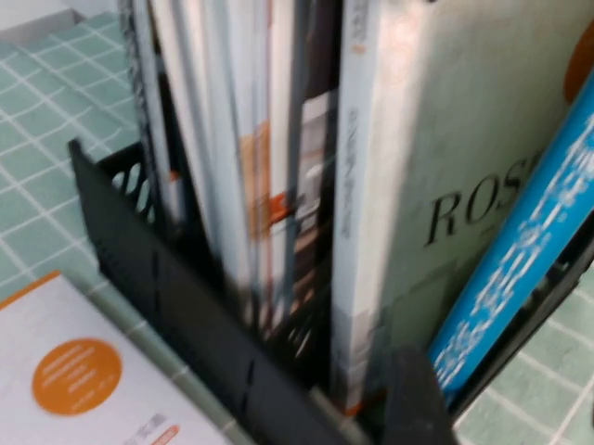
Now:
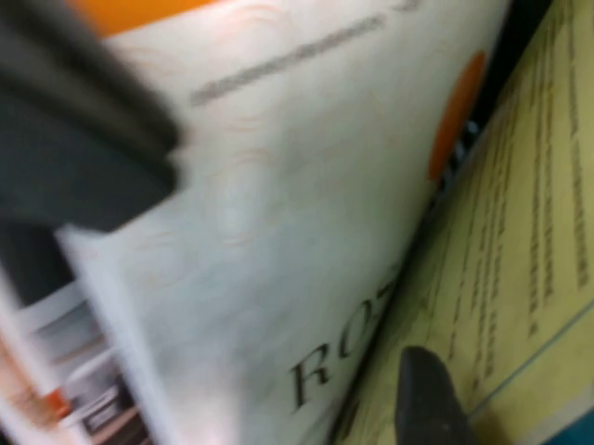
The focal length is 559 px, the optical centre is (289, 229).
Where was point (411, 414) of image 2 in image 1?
on the gripper
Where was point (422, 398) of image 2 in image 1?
on the gripper
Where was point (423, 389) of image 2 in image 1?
on the gripper
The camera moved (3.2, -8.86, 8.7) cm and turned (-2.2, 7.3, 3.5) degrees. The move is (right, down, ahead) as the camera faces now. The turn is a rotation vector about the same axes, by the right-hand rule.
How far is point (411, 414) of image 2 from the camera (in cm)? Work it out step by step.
In image 1: it moves with the camera, so can't triangulate
Depth by eye ≈ 8.3 cm
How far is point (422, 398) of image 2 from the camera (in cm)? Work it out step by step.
In image 1: it moves with the camera, so can't triangulate
Depth by eye ≈ 8.8 cm
